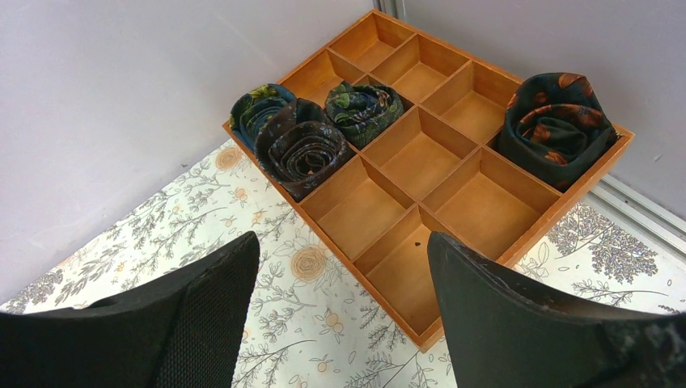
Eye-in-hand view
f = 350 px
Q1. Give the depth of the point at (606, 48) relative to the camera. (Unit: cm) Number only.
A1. 29.8

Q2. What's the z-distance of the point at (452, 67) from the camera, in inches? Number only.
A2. 16.5

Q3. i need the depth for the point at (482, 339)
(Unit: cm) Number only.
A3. 9.2

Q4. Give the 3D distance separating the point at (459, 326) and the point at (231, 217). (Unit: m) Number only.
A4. 0.363

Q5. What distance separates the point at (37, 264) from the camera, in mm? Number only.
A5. 456

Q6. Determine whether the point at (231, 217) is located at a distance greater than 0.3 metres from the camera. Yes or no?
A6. yes

